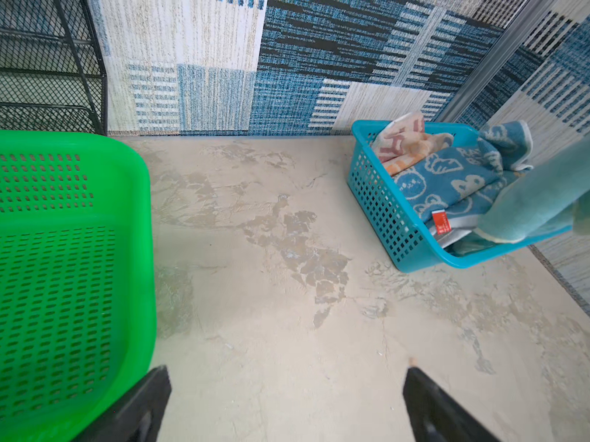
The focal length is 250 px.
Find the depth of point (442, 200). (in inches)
14in or so.

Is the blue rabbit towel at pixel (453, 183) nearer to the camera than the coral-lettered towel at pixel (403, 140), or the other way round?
the blue rabbit towel

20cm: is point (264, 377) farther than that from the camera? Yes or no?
yes

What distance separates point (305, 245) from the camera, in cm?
It's about 38cm away.

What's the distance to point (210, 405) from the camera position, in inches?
It's about 10in away.

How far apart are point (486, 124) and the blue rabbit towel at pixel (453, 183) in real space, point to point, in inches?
Close to 16in.

